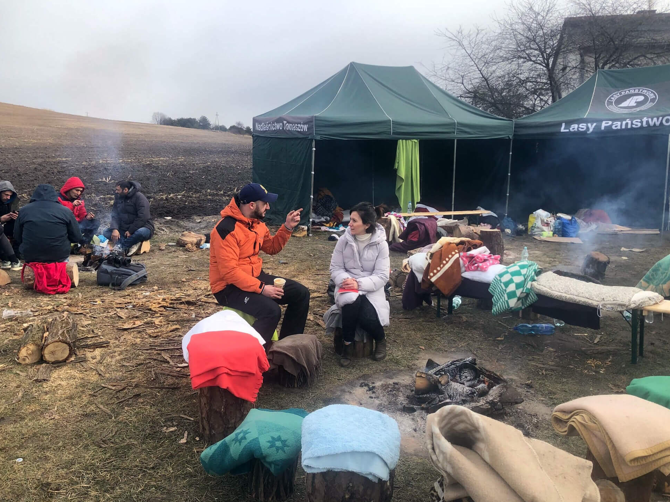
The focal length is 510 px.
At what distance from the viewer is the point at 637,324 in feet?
15.4

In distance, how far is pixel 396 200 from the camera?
590 inches

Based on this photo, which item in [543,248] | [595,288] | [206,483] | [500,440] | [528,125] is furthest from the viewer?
[528,125]

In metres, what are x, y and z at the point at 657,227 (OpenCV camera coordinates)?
(7.64, -0.56, 12.13)

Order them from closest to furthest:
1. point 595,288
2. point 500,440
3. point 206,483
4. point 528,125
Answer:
point 500,440
point 206,483
point 595,288
point 528,125

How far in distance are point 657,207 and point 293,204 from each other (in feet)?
28.7

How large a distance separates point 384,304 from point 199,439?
216 centimetres

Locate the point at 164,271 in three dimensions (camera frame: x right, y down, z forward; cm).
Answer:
(-276, 34, 826)

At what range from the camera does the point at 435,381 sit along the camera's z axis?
4.17m

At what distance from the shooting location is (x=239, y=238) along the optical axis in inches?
177

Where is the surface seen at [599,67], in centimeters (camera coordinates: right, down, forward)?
(927, -644, 1796)

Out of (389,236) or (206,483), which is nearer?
(206,483)

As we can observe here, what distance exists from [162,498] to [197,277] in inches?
204

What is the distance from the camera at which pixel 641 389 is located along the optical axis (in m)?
3.19

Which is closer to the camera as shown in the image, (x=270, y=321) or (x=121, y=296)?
(x=270, y=321)

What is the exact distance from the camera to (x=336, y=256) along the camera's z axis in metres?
5.09

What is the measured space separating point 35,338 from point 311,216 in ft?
23.9

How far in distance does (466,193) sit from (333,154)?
155 inches

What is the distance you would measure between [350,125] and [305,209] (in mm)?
2150

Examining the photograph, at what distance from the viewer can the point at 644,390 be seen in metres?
3.17

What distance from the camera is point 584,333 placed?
18.3 ft

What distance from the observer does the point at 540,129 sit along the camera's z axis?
472 inches

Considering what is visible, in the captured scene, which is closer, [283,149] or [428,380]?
[428,380]
